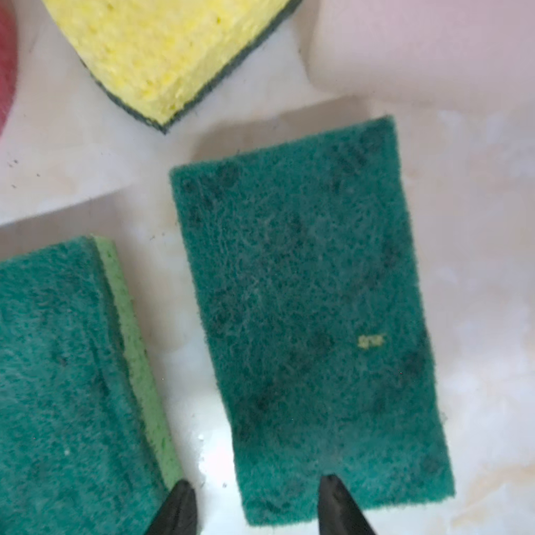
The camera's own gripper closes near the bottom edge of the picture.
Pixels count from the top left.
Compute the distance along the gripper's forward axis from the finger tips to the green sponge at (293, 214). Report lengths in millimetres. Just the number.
39
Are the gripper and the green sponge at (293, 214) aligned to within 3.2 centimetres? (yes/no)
no
